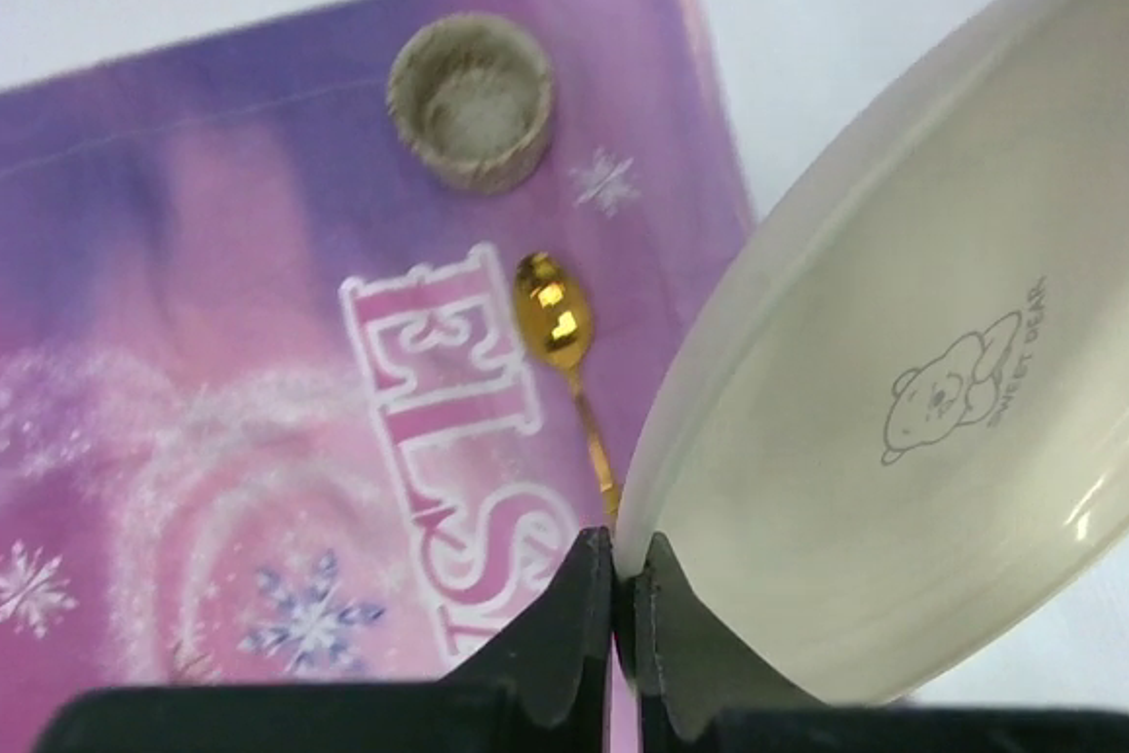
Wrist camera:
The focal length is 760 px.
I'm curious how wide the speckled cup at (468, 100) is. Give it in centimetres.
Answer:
Close to 7.6 cm.
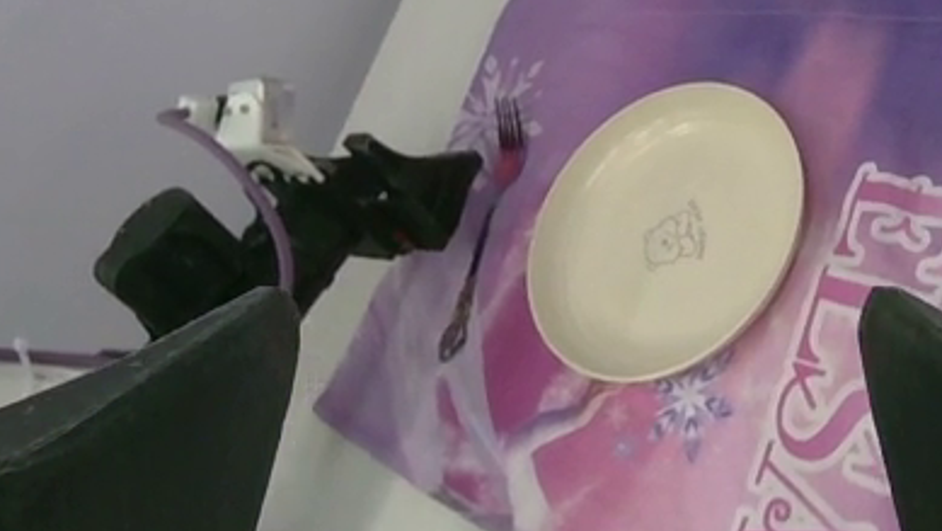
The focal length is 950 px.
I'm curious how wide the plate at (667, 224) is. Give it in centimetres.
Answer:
Close to 20.3 cm.
